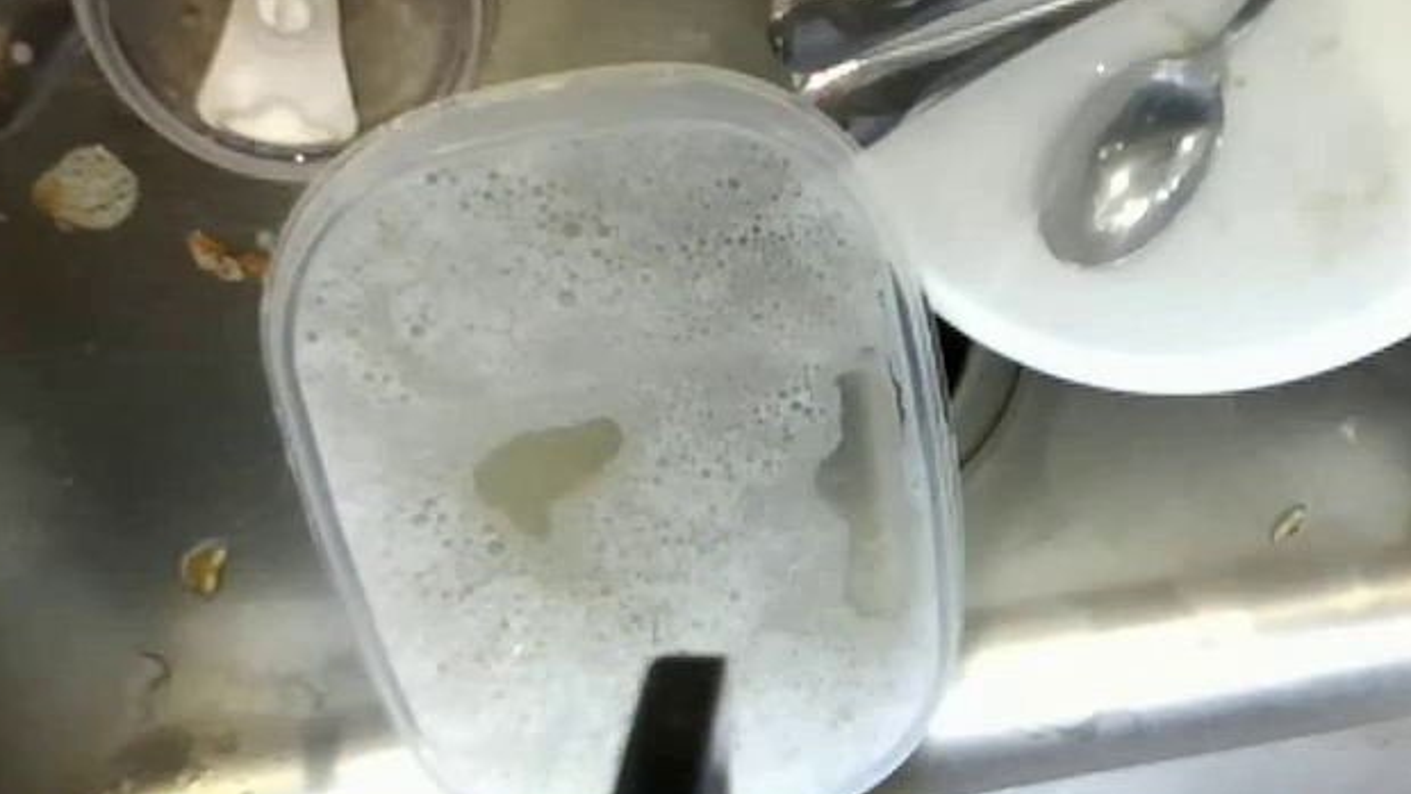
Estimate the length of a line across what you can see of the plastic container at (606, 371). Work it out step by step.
True size ~ 15.3 cm
Edge pixels: (315, 527), (942, 388)
Size in the image = sqrt((942 - 315)**2 + (527 - 388)**2) = 642 px
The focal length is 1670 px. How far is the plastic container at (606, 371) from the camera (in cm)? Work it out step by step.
Distance = focal length * true size / size in the image = 1670 * 15.3 / 642 = 39.8 cm
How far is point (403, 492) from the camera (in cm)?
39.6
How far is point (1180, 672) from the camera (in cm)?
50.3
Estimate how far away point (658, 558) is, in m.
0.42
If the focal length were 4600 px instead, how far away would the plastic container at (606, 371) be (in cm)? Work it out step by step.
Distance = focal length * true size / size in the image = 4600 * 15.3 / 642 = 109.6 cm
